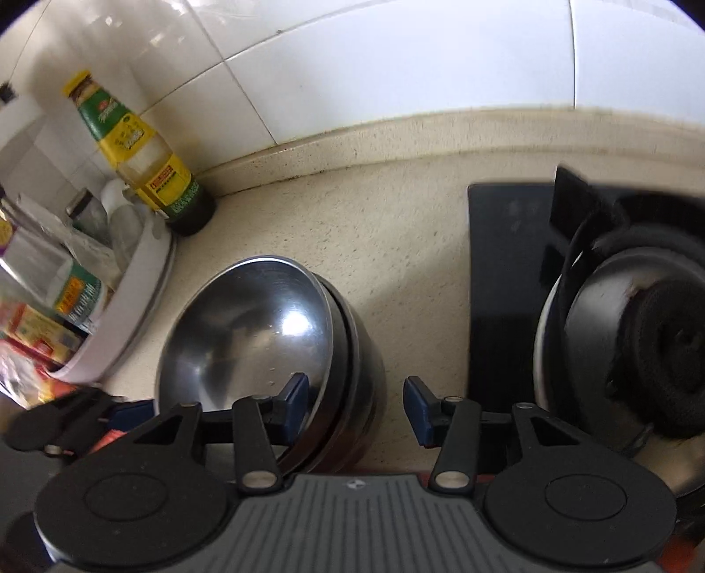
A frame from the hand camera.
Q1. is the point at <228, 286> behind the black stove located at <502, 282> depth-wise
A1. No

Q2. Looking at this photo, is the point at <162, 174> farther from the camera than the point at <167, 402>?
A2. Yes

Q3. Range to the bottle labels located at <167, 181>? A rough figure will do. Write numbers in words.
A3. Thirty-three centimetres

